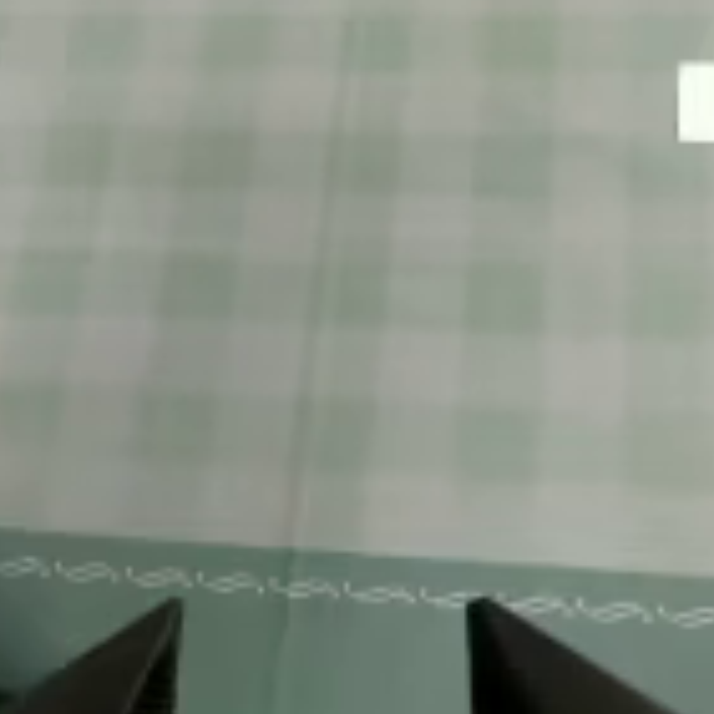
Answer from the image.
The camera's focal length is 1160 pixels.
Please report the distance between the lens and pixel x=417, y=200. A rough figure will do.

I'd estimate 24 inches.

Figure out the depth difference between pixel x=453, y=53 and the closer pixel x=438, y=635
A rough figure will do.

5 inches behind.

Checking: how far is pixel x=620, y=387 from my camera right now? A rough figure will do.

That's 22 inches.

